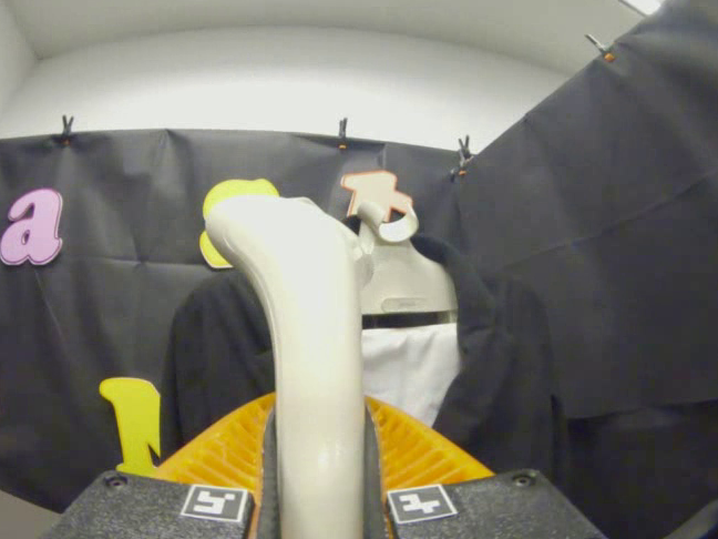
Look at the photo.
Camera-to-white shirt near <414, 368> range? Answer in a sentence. The photo places the white shirt near <414, 368> at a depth of 30.5 cm.
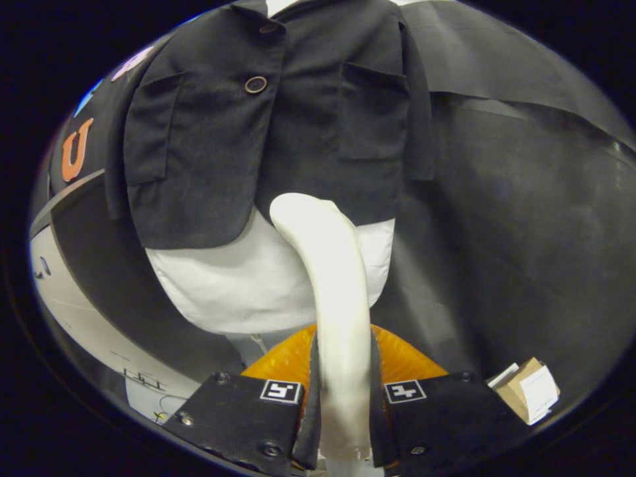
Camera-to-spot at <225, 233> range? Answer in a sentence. The photo places the spot at <225, 233> at a depth of 17.0 cm.
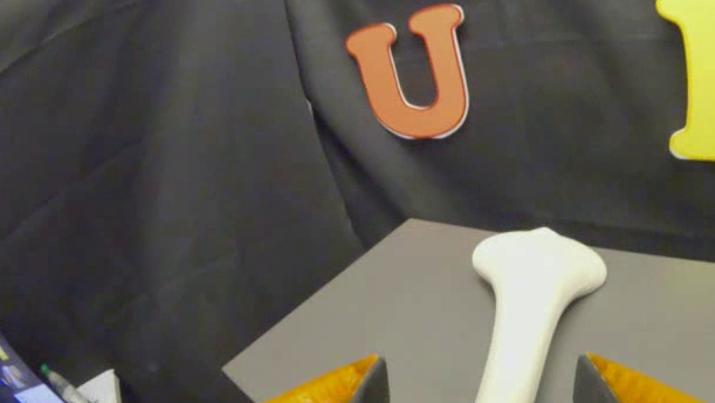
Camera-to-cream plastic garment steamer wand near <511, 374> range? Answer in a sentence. The photo places the cream plastic garment steamer wand near <511, 374> at a depth of 17.5 cm.
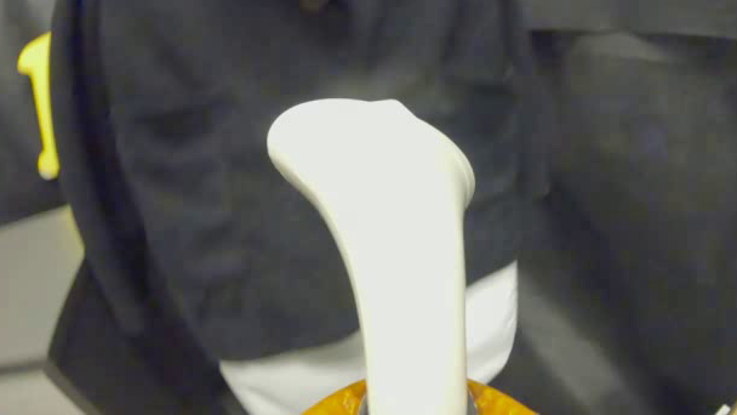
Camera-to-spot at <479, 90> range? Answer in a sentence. The photo places the spot at <479, 90> at a depth of 32.5 cm.
